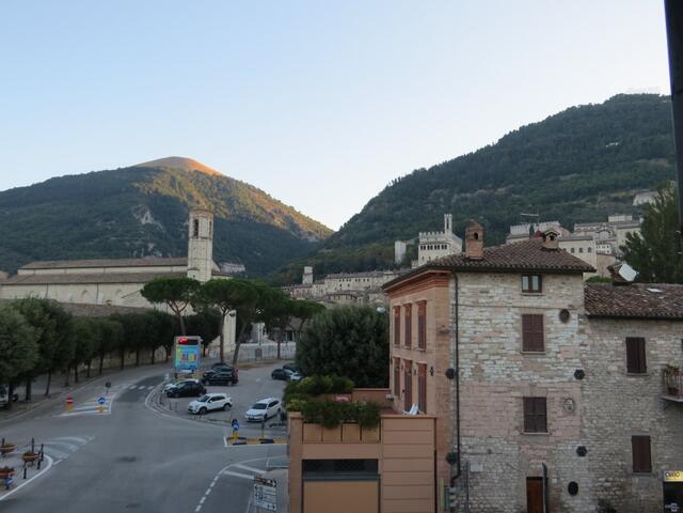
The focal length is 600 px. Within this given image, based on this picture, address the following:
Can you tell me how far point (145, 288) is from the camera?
7625 centimetres

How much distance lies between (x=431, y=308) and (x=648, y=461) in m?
9.73

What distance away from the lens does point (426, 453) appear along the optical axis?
21.8 m

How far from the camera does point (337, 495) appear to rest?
21.3 m

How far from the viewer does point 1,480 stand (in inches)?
973

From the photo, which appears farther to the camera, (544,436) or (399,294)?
(399,294)

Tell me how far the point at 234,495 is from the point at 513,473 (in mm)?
11202

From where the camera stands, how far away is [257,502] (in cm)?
1791

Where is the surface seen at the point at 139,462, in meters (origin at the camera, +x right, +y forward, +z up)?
(-9.91, 29.44, -10.07)

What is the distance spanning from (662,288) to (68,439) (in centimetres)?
3208

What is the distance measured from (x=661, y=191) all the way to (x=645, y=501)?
43285 mm

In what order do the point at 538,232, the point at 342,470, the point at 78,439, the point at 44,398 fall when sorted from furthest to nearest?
the point at 44,398 → the point at 78,439 → the point at 538,232 → the point at 342,470

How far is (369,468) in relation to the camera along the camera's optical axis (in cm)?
2172

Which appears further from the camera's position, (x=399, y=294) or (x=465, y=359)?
(x=399, y=294)

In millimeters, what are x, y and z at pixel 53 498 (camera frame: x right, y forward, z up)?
(-11127, 23234, -9352)

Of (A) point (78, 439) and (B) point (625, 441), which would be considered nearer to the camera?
(B) point (625, 441)

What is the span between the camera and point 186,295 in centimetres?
7706

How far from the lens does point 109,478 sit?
1040 inches

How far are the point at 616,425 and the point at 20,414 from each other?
40177 mm

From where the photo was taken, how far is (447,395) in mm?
21906

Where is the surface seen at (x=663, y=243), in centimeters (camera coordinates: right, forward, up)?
(2741, 5116, 114)

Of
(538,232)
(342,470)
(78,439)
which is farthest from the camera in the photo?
(78,439)

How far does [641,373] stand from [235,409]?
107 feet
